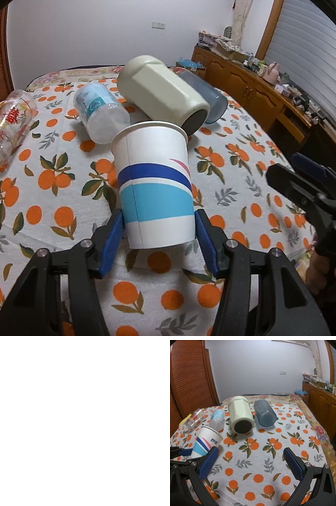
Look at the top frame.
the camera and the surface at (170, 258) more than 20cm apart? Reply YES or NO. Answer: NO
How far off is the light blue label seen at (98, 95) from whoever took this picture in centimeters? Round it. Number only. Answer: 16
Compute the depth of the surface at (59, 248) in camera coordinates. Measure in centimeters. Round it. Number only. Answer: 10
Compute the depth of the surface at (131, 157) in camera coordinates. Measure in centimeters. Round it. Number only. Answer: 11
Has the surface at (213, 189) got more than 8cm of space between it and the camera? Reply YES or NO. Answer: YES
